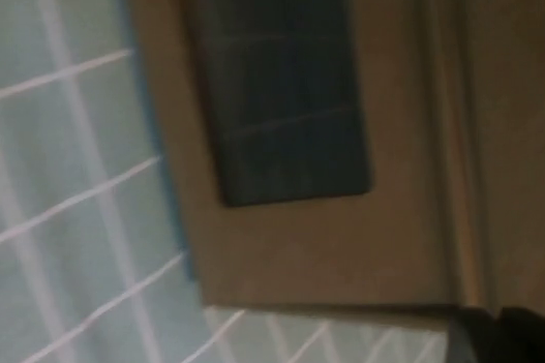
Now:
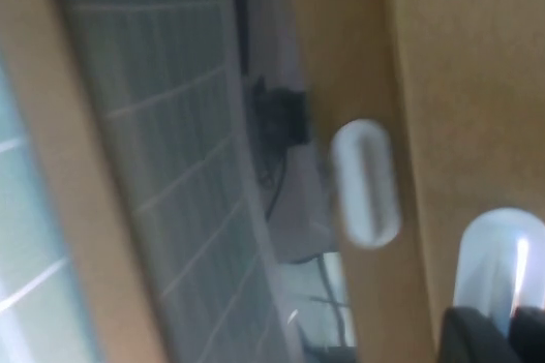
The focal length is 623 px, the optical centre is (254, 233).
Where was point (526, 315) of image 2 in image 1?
on the gripper
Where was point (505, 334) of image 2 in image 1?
on the gripper
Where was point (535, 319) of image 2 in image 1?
on the gripper
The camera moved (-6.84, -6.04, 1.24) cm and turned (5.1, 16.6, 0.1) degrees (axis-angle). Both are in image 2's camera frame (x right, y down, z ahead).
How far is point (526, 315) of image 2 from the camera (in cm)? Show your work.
In image 1: it moves with the camera, so can't triangulate
Depth by eye ≈ 10.8 cm
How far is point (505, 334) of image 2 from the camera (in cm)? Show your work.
In image 1: it moves with the camera, so can't triangulate
Depth by eye ≈ 10.5 cm
